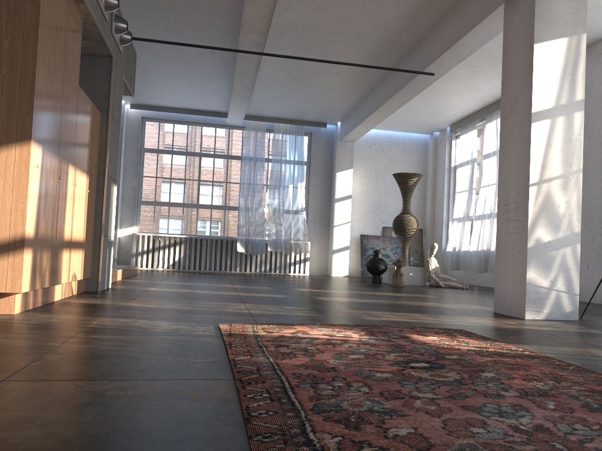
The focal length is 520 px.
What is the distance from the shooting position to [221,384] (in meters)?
2.04

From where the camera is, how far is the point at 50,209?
14.1 feet

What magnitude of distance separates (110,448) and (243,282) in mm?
7751

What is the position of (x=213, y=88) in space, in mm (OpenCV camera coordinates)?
(-2335, -3155, 11092)

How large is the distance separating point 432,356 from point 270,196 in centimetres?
1067

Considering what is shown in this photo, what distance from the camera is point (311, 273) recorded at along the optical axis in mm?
13642

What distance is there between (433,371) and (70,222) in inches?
154

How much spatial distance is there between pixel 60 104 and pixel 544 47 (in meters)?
4.52

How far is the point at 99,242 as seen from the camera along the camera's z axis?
19.5 ft

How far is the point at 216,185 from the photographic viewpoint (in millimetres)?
13156

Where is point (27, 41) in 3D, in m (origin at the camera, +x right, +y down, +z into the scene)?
(-2.15, -1.42, 3.78)

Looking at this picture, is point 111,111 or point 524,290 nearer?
point 524,290

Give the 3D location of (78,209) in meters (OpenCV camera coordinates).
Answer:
(-2.44, -0.27, 5.19)

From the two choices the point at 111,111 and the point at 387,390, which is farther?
the point at 111,111

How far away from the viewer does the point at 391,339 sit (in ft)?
10.7

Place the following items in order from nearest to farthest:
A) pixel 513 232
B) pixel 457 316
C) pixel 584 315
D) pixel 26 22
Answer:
pixel 26 22, pixel 457 316, pixel 513 232, pixel 584 315

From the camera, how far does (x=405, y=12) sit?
23.8ft

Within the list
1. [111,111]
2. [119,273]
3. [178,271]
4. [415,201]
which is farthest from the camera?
[415,201]

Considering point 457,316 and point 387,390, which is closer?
point 387,390

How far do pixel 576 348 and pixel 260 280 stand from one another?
6.91 meters

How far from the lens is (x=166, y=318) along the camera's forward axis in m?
3.90

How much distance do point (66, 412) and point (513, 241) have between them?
4.59m

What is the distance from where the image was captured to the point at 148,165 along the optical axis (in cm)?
1282
